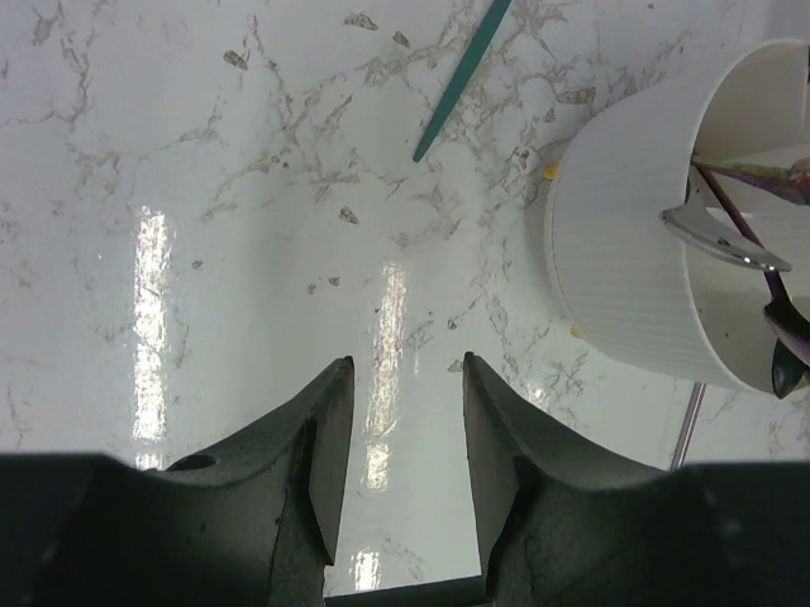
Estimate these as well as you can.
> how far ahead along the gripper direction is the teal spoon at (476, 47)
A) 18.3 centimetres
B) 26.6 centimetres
A)
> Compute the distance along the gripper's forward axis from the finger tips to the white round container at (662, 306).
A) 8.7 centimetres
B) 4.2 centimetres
B)
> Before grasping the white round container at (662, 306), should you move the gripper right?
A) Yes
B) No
A)
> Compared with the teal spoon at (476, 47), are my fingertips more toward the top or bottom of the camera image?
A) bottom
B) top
A)
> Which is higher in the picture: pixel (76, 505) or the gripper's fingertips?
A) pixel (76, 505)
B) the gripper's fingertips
B)
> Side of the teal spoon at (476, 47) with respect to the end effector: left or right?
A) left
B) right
B)
